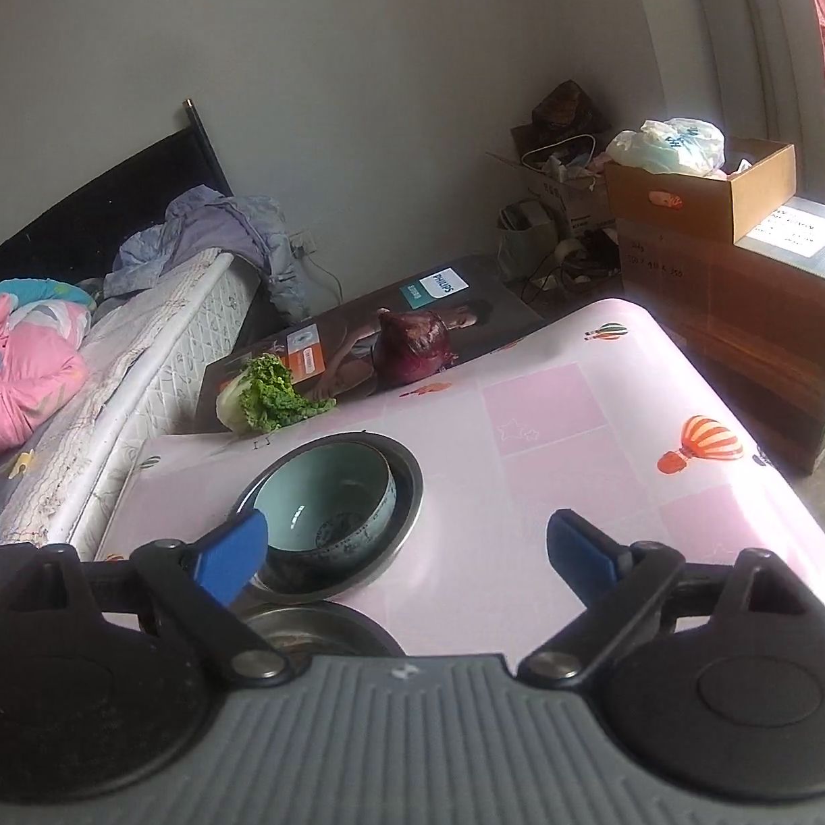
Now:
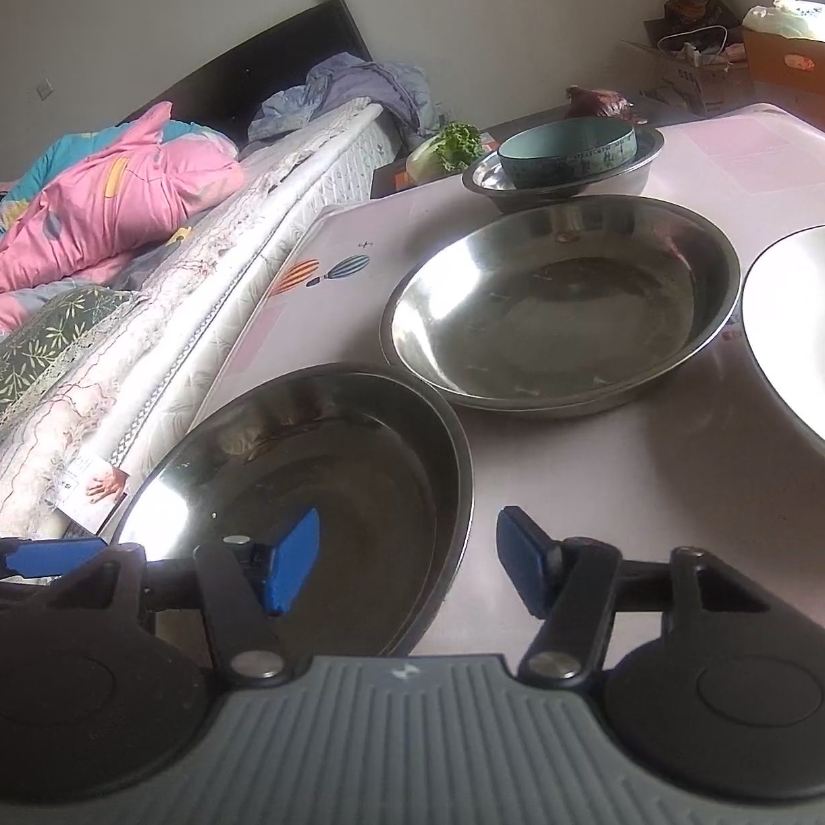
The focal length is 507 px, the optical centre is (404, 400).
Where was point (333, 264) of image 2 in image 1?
hidden
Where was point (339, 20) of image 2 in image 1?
[197, 148]
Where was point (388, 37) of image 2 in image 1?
[246, 165]
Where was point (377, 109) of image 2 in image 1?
[226, 260]
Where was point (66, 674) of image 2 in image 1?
on the gripper
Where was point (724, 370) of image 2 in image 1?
out of view
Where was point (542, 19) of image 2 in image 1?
[402, 136]
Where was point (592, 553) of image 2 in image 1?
on the gripper
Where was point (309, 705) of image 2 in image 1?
on the gripper
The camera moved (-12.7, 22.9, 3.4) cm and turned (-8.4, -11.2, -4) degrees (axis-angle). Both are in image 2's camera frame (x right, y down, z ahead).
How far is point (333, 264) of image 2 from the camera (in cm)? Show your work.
Match in image 1: hidden, so can't triangulate
Depth by eye ≈ 49.1 cm
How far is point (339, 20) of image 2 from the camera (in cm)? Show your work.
Match in image 1: (197, 148)
Lens distortion: too large to triangulate
Depth by eye ≈ 144.0 cm
